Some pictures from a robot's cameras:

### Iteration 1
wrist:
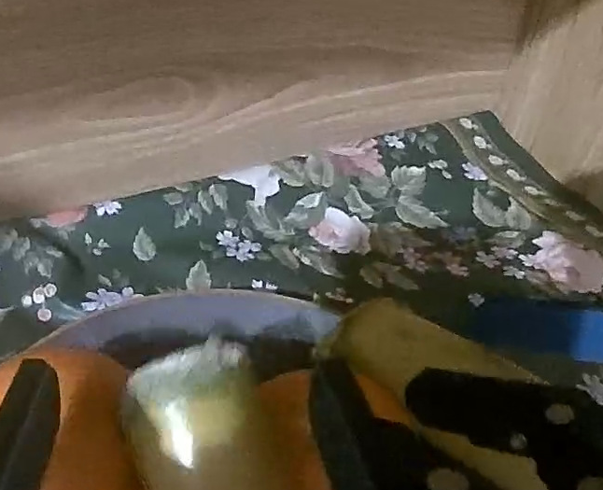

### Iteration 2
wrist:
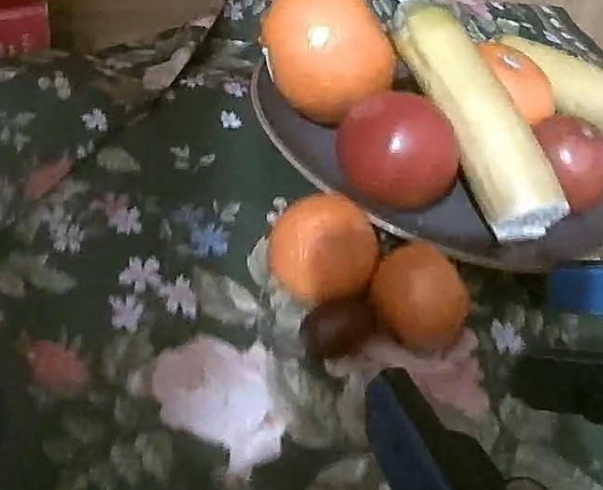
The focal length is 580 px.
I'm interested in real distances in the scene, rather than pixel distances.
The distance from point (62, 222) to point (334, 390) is 118 millimeters.
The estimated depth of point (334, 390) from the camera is 174 millimeters.
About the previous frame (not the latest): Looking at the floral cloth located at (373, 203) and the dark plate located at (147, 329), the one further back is the floral cloth.
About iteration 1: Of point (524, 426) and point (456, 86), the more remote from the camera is point (456, 86).
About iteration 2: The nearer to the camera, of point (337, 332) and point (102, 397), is point (102, 397).
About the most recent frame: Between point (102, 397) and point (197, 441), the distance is 30 millimeters.
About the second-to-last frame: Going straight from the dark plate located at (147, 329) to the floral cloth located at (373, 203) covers 170 millimeters.
